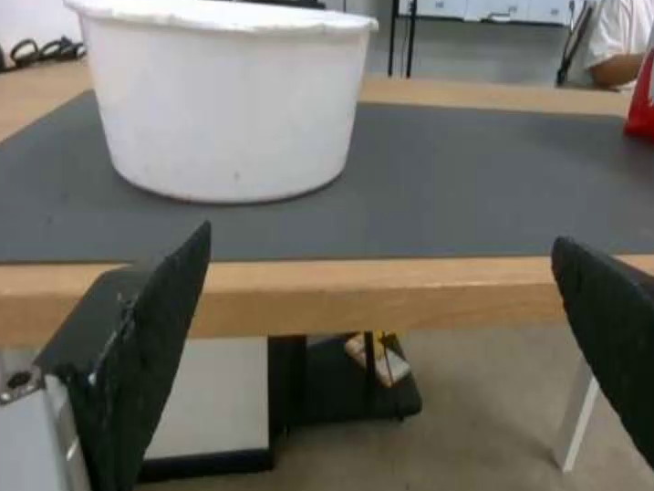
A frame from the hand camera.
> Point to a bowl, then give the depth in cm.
(223, 95), 28 cm
